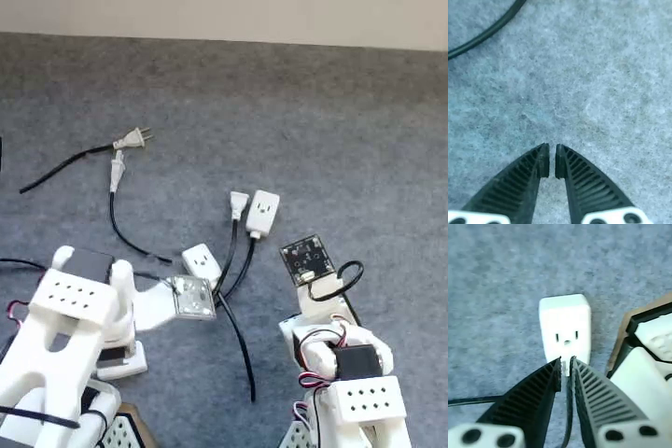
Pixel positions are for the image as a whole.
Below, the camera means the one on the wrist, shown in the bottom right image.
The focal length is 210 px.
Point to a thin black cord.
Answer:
(569,411)

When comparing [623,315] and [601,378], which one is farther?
[623,315]

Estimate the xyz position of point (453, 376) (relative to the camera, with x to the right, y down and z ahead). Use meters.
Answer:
(-0.083, 0.031, 0.169)

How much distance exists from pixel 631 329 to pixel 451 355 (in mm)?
135

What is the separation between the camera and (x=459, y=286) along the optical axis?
138 millimetres

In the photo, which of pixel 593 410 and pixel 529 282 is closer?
pixel 593 410

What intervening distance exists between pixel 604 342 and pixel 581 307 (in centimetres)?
4.9

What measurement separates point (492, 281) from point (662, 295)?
0.116 metres

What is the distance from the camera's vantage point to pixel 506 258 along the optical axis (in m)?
0.131

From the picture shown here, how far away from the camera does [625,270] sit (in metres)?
0.138

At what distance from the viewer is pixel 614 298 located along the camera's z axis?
5.75 inches

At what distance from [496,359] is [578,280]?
0.085m

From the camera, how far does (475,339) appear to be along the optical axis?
15.5 centimetres

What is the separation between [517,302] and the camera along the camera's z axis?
0.474ft

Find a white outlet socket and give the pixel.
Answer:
(564, 334)

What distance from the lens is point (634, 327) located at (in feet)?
0.498

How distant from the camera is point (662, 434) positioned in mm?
72

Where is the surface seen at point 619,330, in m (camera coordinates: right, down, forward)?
(0.045, -0.004, 0.157)

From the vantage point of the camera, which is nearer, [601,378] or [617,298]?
[601,378]
